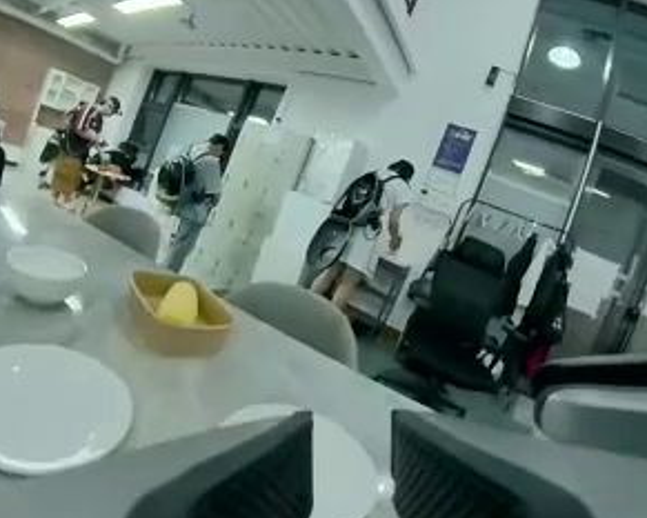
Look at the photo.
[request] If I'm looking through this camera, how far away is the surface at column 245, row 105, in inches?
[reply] 169.5 in
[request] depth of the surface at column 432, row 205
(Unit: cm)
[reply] 292.5 cm
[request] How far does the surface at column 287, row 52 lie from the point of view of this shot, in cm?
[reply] 363.4 cm
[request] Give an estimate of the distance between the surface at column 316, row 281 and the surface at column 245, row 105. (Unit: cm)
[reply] 294.2 cm
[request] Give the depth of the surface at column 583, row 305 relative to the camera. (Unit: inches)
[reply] 100.4 in
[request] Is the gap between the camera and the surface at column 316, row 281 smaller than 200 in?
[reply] Yes
